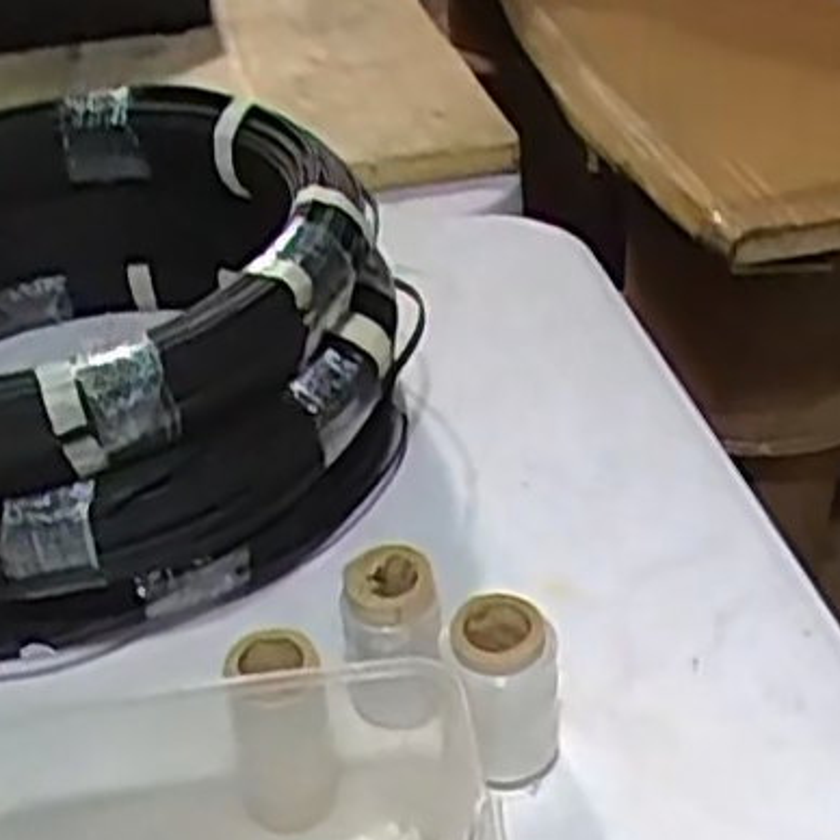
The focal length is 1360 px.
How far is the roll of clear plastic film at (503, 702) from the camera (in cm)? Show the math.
Edges: (487, 592), (538, 779)
Actual size ≈ 6.9 cm
Apparent size = sqrt((538 - 487)^2 + (779 - 592)^2) = 194 px
Depth = focal length * actual size / apparent size = 1360 * 6.9 / 194 = 48.4 cm
